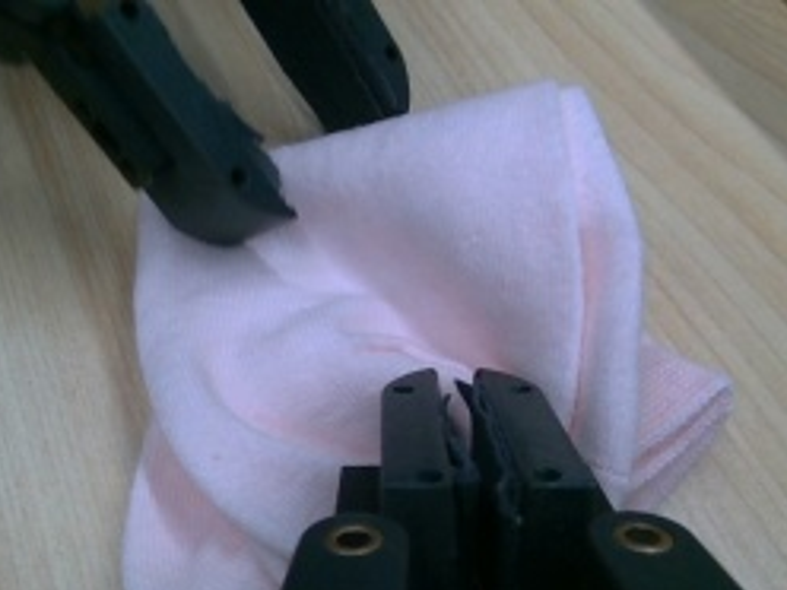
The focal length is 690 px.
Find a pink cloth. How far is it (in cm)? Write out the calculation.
Pixel: (455, 264)
Opposite edges: (154, 425), (639, 274)
Size in pixels = sqrt((639 - 154)**2 + (425 - 274)**2) = 508 px
True size ~ 7.3 cm
Depth = focal length * true size / size in pixels = 690 * 7.3 / 508 = 9.9 cm
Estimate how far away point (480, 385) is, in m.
0.088
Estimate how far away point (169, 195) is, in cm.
11.6
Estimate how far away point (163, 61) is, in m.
0.103
